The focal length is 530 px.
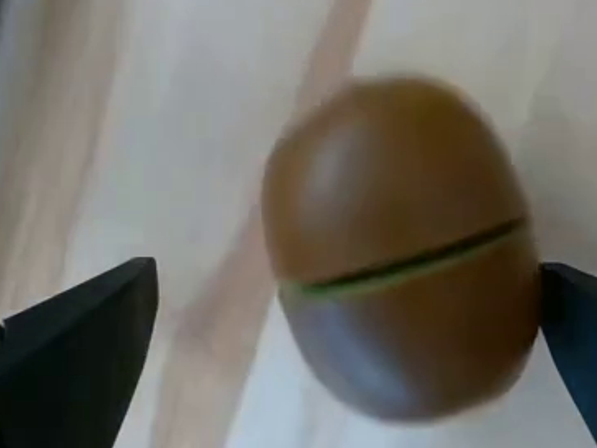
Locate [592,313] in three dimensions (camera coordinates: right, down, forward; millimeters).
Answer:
(50, 15, 90)

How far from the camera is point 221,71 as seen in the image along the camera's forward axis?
132 mm

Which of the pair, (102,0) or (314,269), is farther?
(102,0)

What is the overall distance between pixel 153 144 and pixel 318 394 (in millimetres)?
77

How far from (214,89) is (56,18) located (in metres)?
0.047

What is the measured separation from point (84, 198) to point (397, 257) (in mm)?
90

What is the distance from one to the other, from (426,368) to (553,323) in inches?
1.11

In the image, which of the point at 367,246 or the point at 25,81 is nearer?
the point at 367,246

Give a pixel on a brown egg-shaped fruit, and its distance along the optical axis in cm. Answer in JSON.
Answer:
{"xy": [400, 246], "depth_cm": 9.4}

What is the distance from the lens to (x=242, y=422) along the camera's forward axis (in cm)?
14.3

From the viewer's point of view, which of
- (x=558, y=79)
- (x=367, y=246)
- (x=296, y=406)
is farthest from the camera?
(x=296, y=406)

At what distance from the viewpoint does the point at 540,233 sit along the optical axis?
12.3 cm

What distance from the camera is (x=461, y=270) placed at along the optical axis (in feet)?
0.309

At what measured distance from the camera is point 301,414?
139 mm

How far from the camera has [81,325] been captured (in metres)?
0.078

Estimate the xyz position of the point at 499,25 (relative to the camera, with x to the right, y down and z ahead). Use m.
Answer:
(0.046, -0.045, 0.119)

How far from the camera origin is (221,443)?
0.144 m

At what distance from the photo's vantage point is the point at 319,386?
0.451 ft
